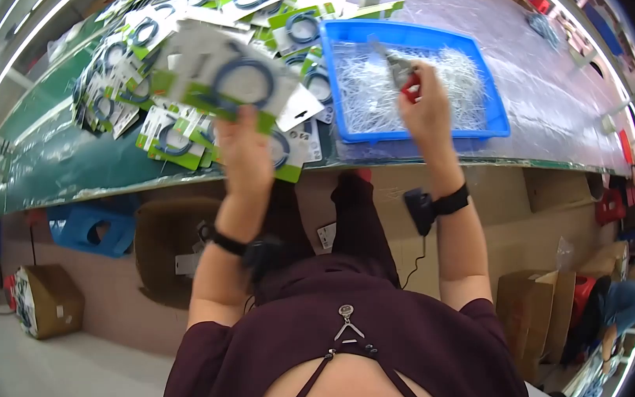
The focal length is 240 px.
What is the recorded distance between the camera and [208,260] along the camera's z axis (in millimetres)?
313

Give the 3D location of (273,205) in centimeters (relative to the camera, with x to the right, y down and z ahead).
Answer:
(-11.0, 1.8, 60.6)

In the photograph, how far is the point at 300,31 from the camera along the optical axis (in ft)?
1.47

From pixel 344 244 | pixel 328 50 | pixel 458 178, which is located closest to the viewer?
pixel 458 178

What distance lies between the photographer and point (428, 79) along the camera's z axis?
0.26 metres

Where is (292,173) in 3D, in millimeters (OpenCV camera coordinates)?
(-48, -48, 462)

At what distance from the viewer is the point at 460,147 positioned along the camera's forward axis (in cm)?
47.1

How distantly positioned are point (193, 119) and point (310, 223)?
792 mm

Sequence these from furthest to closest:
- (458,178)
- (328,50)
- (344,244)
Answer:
(344,244)
(328,50)
(458,178)

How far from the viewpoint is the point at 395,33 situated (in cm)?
46.3

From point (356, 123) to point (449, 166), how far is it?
0.23 metres

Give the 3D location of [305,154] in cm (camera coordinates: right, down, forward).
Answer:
(-2.3, -8.5, 46.2)

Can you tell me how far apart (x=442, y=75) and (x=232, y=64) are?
0.45 metres

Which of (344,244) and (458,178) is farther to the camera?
(344,244)

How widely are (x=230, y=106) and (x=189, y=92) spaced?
0.06 metres

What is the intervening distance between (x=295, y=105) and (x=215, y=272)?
0.33m

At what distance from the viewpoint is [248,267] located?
313 mm

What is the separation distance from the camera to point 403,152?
47.8 cm

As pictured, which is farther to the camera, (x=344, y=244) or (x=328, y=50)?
(x=344, y=244)

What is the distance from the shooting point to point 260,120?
301 mm

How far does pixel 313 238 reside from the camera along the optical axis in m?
1.14

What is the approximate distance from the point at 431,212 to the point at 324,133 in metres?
0.27
